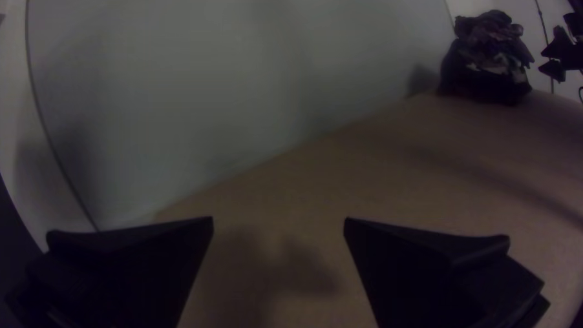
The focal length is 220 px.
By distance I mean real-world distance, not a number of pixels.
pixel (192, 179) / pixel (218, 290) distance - 20.1 inches
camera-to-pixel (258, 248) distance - 10.3 inches
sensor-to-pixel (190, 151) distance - 24.8 inches
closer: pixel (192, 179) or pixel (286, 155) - pixel (286, 155)
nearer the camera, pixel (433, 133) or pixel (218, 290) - pixel (218, 290)
